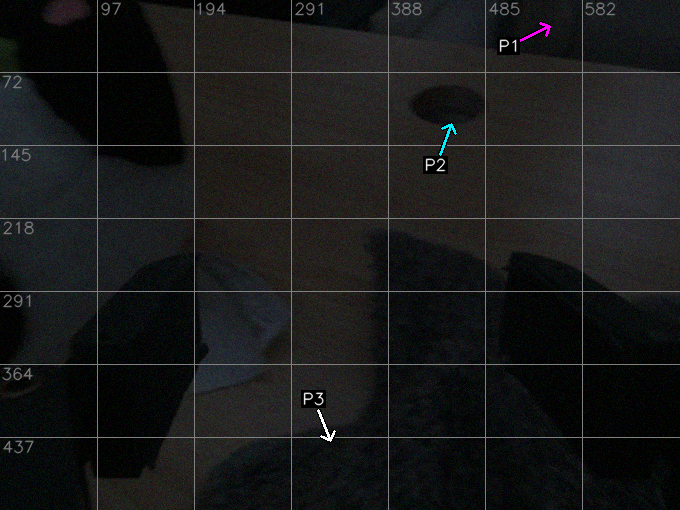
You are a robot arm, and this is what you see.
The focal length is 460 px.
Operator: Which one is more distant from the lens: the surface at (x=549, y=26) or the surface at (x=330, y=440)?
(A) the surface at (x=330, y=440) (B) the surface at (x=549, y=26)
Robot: (B)
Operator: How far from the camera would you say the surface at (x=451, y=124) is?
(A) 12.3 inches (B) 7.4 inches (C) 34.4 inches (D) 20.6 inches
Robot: (A)
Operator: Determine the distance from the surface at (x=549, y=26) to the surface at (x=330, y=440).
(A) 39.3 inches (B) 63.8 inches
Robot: (B)
